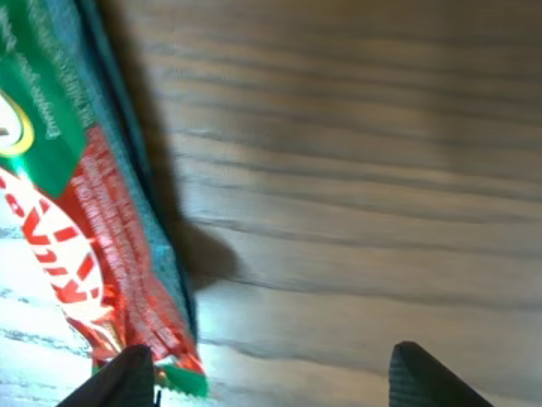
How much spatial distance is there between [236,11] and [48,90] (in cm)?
4.6

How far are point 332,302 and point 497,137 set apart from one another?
2.56 inches

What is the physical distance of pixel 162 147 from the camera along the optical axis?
127mm

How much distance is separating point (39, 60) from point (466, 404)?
0.10 metres

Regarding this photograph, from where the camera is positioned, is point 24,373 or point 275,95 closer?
point 275,95

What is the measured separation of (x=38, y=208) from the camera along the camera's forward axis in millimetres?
106

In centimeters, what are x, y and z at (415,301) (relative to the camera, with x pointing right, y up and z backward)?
(4.3, -2.9, -14.6)

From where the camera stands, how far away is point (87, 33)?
108 mm

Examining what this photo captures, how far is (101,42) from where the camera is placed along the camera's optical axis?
0.11m

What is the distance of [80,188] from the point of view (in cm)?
10.7

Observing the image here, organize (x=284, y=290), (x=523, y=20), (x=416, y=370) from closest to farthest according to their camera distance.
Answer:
(x=416, y=370) < (x=523, y=20) < (x=284, y=290)

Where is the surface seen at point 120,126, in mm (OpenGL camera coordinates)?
(-36, 18, -116)

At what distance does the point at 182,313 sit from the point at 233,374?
0.04m

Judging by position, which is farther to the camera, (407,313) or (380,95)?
(407,313)

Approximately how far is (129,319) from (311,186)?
58 mm

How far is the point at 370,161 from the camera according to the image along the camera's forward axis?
0.423ft

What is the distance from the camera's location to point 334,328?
0.15 meters

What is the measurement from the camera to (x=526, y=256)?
0.461 feet

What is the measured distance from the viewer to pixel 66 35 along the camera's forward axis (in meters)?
0.10

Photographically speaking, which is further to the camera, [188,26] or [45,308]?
[45,308]

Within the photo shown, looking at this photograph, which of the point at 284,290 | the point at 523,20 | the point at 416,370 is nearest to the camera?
the point at 416,370

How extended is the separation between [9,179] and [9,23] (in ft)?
0.10

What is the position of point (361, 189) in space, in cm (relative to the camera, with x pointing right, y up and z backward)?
(2.4, 0.4, -13.2)
